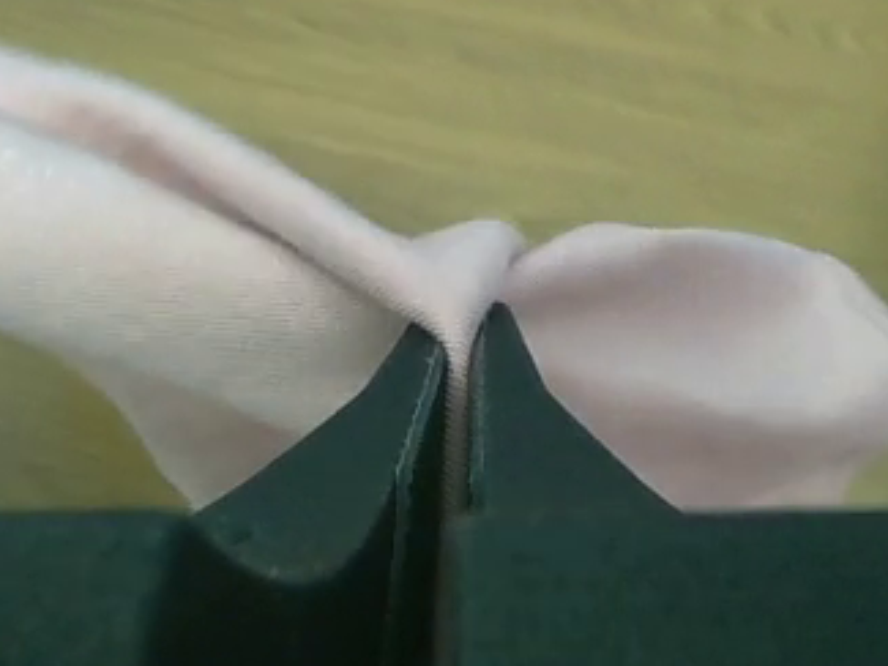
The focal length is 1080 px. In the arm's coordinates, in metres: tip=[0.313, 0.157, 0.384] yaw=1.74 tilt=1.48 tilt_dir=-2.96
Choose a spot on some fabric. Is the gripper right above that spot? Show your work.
Fabric: at (28, 197)
Where the gripper would land: (463, 324)
Error right in the picture: about -0.063 m
Error up in the picture: about 0.019 m
Picture right, in the arm's axes = (cos(yaw), sin(yaw)) = (cos(1.74), sin(1.74)) = (-0.168, 0.986)
Picture up, in the arm's axes = (-sin(yaw), cos(yaw)) = (-0.986, -0.168)
Move = error right * picture right + error up * picture up = -0.063 * (-0.168, 0.986) + 0.019 * (-0.986, -0.168) = (-0.008, -0.065) m
New position = tip + move = (0.313, 0.157) + (-0.008, -0.065) = (0.305, 0.092) m
Length of the move = sqrt((-0.008)^2 + (-0.065)^2) = 0.065 m
Lined up (within 0.02 m)? 0.065 >= 0.02, so no
